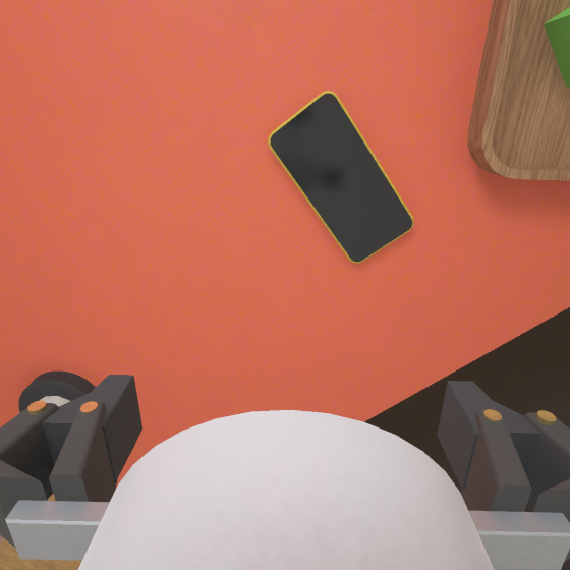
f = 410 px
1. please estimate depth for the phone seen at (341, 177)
Close to 14.3 in.
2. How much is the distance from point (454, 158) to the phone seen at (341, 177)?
Around 4.0 in.
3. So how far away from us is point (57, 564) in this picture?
Depth: 74.8 in.
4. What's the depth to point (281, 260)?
That's 15.9 in.
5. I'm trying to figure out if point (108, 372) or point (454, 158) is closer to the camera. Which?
Point (454, 158) is the nearer one.
